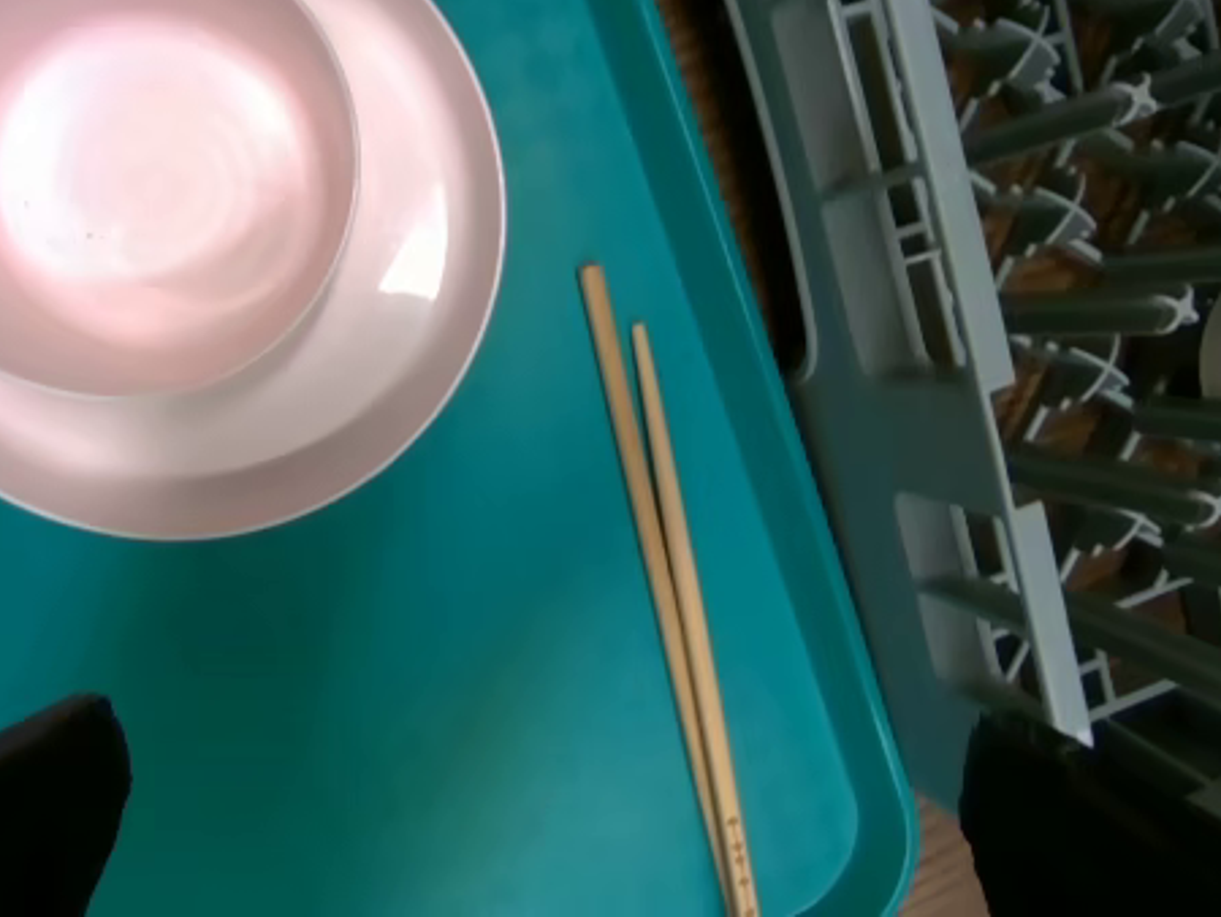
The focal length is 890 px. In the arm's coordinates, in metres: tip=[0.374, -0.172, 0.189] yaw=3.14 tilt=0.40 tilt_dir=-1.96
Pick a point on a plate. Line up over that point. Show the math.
Plate: at (204, 465)
Where the gripper would land: (451, 485)
Error right in the picture ≈ -0.075 m
Error up in the picture ≈ 0.008 m
Picture right, in the arm's axes = (cos(yaw), sin(yaw)) = (cos(3.14), sin(3.14)) = (-1.000, 0.002)
Picture up, in the arm's axes = (-sin(yaw), cos(yaw)) = (-0.002, -1.000)
Move = error right × picture right + error up × picture up = -0.075 × (-1.000, 0.002) + 0.008 × (-0.002, -1.000) = (0.075, -0.008) m
Goal = tip + move = (0.374, -0.172) + (0.075, -0.008) = (0.449, -0.180) m
Distance to move = √(0.075² + (-0.008)²) = 0.075 m
Already lined up (within 0.02 m)? 0.075 ≥ 0.02, so no
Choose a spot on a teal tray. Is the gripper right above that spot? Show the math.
Teal tray: at (378, 671)
Where the gripper would land: (451, 485)
Error right in the picture ≈ -0.024 m
Error up in the picture ≈ -0.061 m
Picture right, in the arm's axes = (cos(yaw), sin(yaw)) = (cos(3.14), sin(3.14)) = (-1.000, 0.002)
Picture up, in the arm's axes = (-sin(yaw), cos(yaw)) = (-0.002, -1.000)
Move = error right × picture right + error up × picture up = -0.024 × (-1.000, 0.002) + (-0.061) × (-0.002, -1.000) = (0.024, 0.061) m
Goal = tip + move = (0.374, -0.172) + (0.024, 0.061) = (0.398, -0.111) m
Distance to move = √(0.024² + 0.061²) = 0.066 m
Lined up (within 0.02 m)? 0.066 ≥ 0.02, so no
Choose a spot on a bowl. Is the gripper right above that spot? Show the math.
Bowl: at (101, 131)
Where the gripper would land: (451, 485)
Error right in the picture ≈ -0.100 m
Error up in the picture ≈ 0.105 m
Picture right, in the arm's axes = (cos(yaw), sin(yaw)) = (cos(3.14), sin(3.14)) = (-1.000, 0.002)
Picture up, in the arm's axes = (-sin(yaw), cos(yaw)) = (-0.002, -1.000)
Move = error right × picture right + error up × picture up = -0.100 × (-1.000, 0.002) + 0.105 × (-0.002, -1.000) = (0.100, -0.105) m
Goal = tip + move = (0.374, -0.172) + (0.100, -0.105) = (0.474, -0.277) m
Distance to move = √(0.100² + (-0.105)²) = 0.145 m
Lined up (within 0.02 m)? 0.145 ≥ 0.02, so no
